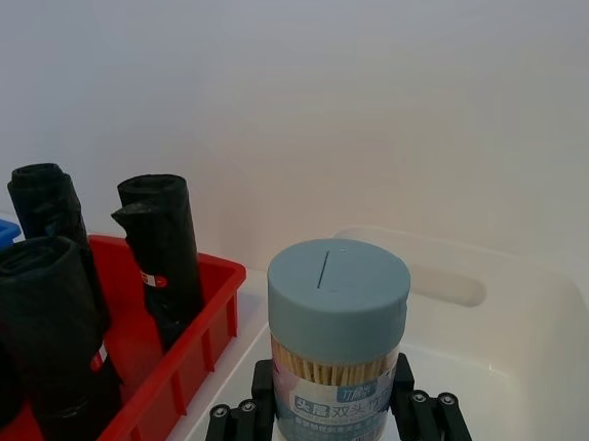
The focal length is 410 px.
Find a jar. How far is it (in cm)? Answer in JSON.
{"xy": [338, 291], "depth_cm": 11.5}
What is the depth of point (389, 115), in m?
0.363
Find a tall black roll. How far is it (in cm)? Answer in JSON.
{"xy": [46, 202], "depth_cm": 29.6}
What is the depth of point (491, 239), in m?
0.394
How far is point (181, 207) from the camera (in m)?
0.288
